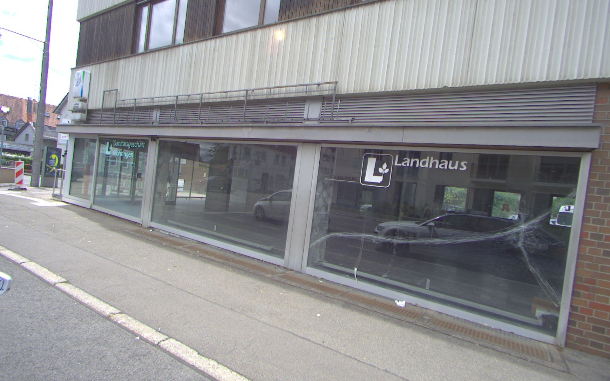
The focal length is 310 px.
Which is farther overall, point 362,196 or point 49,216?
point 362,196

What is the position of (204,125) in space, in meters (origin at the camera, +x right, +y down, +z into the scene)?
(-2.29, -1.59, 7.04)

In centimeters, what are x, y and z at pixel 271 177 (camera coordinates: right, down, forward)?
(-140, -84, 1268)

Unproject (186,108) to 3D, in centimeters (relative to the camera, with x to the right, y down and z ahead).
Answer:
(-291, -210, 757)

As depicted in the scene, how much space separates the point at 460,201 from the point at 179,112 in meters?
12.1

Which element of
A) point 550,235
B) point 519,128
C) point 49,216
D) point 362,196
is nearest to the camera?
point 519,128

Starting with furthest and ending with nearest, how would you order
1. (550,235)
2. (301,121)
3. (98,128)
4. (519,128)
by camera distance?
(550,235) → (98,128) → (301,121) → (519,128)

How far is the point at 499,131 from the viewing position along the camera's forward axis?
149 inches

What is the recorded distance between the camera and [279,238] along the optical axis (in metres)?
8.39

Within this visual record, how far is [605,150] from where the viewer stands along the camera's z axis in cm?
356

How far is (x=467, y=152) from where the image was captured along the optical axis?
14.2ft

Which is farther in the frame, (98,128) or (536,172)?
(536,172)

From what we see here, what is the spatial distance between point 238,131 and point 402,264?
4.51 m

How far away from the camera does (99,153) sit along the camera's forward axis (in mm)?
9757

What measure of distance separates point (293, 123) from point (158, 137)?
4026 mm

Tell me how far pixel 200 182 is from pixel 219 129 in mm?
22464

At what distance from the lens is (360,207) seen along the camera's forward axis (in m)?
17.7

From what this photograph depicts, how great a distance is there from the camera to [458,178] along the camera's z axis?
14024 millimetres

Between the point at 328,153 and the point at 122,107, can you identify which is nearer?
the point at 328,153

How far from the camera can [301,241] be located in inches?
223

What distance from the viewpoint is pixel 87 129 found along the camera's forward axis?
960cm

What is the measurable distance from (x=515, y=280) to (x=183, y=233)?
7.60 m

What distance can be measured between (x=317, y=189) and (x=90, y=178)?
8.43 metres
